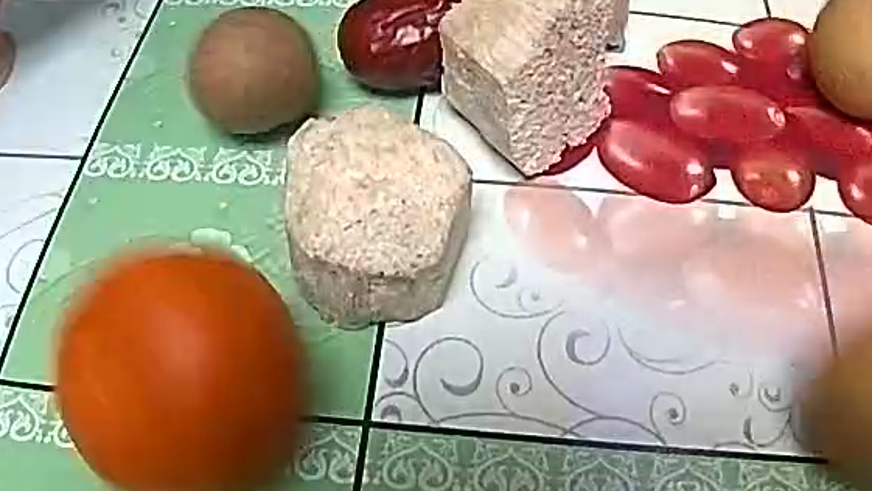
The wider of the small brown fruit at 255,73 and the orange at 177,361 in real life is the orange.
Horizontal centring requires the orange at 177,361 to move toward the right.
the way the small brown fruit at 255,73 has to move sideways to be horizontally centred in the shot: right.
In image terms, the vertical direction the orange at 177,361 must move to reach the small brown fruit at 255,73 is up.
